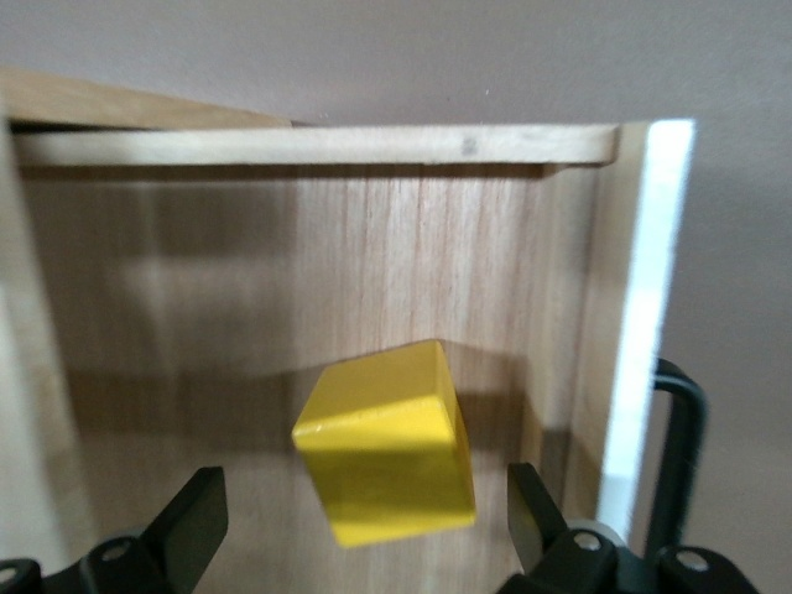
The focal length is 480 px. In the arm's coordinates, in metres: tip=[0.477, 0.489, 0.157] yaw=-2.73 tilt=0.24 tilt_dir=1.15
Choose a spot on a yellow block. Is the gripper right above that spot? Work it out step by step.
Yellow block: pixel (380, 438)
Going straight down, the gripper lands at: (367, 473)
Offset right in the picture ≈ 0.007 m
Offset up in the picture ≈ 0.019 m
Picture right, in the arm's axes = (cos(yaw), sin(yaw)) = (cos(-2.73), sin(-2.73)) = (-0.916, -0.400)
Picture up, in the arm's axes = (-sin(yaw), cos(yaw)) = (0.400, -0.916)
Move = offset right × picture right + offset up × picture up = 0.007 × (-0.916, -0.400) + 0.019 × (0.400, -0.916) = (0.001, -0.020) m
Target = tip + move = (0.477, 0.489) + (0.001, -0.020) = (0.478, 0.469) m
Length of the move = √(0.001² + (-0.020)²) = 0.02002 m
Lined up (within 0.02 m)? 0.02002 ≥ 0.02, so no
